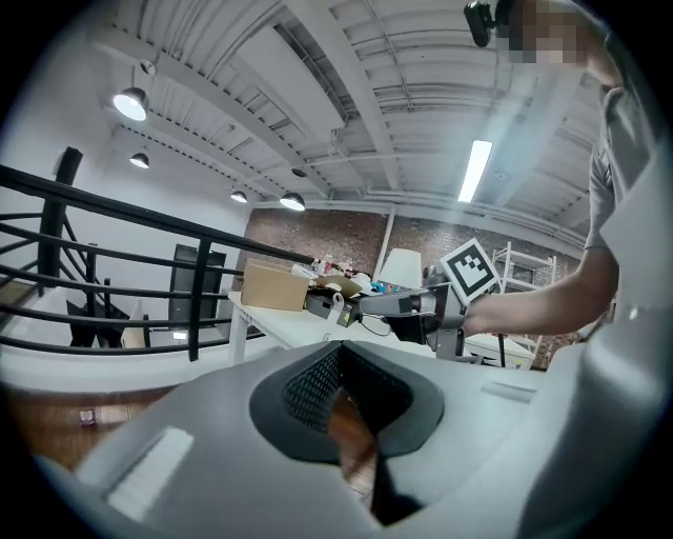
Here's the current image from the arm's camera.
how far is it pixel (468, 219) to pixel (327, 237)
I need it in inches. 127.9
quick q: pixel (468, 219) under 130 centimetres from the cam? nope
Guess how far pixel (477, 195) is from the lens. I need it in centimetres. 223.5
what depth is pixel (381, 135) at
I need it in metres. 1.654
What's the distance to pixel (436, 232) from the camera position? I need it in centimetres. 286.5
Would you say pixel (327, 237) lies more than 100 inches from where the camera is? yep
